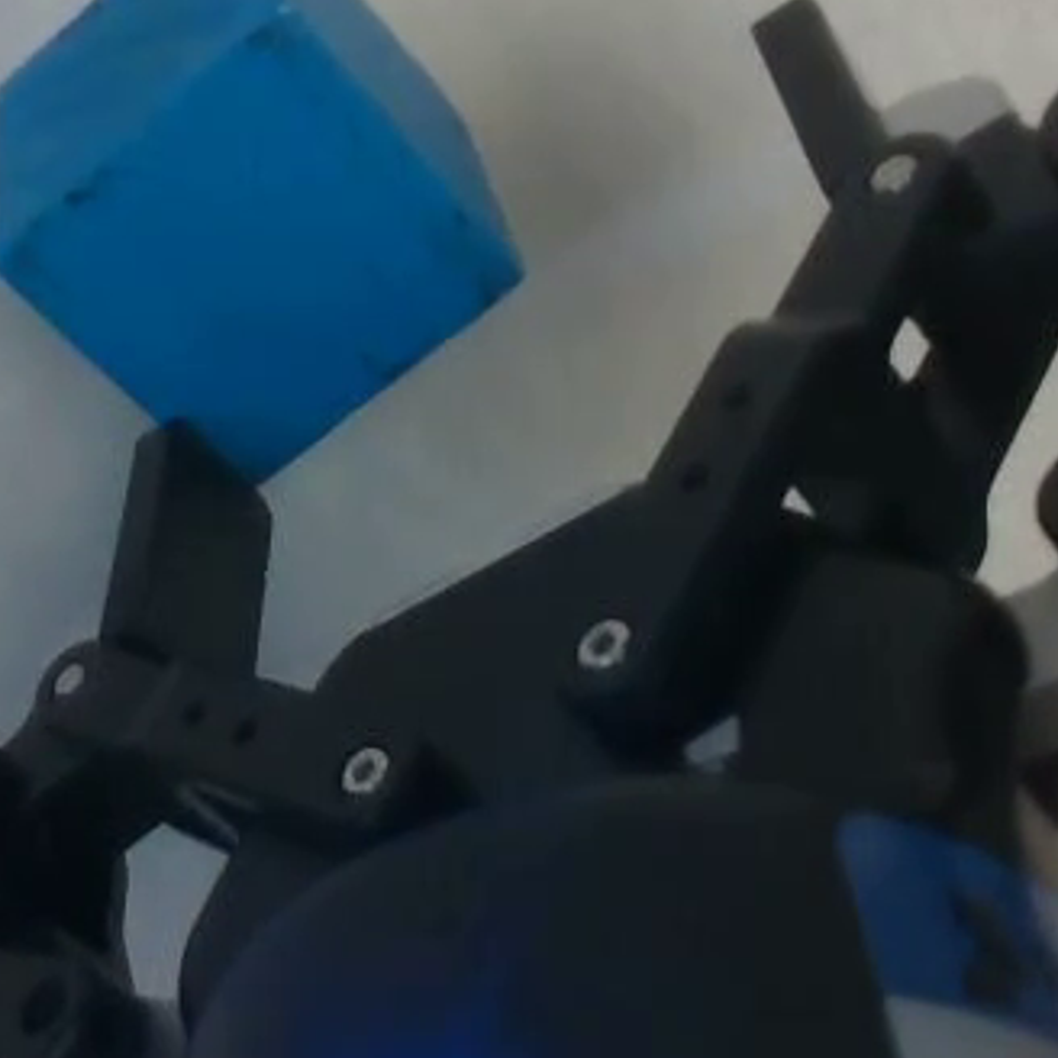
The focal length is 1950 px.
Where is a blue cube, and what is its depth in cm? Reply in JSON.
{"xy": [246, 175], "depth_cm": 23.5}
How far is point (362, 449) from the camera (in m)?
0.32
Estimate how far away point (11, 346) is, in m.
0.30
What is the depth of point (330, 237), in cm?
24.1
